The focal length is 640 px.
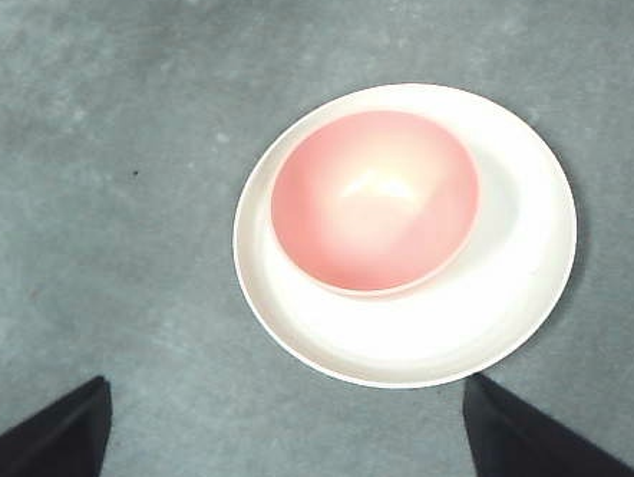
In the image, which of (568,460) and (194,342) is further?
(194,342)

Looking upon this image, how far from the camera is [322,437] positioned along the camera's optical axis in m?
0.367

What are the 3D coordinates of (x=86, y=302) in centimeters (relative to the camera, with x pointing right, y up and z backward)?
(-15.5, -4.3, -42.9)

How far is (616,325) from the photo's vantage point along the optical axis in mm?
369

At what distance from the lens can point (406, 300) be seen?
39.3 cm

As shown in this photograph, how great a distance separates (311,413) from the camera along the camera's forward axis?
1.229ft

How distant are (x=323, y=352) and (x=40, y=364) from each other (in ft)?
0.614

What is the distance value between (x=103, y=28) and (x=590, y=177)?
0.399 meters

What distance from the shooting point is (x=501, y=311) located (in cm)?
37.7

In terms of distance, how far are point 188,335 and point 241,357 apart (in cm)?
3.9

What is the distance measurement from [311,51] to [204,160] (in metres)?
0.119

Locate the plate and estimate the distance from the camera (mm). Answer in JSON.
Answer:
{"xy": [491, 313], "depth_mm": 378}

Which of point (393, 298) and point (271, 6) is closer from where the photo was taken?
point (393, 298)

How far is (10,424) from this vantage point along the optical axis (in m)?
0.400

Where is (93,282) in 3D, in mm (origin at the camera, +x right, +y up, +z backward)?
(-152, -30, -435)

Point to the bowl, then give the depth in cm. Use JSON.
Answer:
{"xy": [376, 201], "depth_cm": 42.9}

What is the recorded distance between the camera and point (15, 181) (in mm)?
485

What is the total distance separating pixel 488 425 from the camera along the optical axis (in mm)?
110

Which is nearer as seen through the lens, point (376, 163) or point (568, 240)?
point (568, 240)
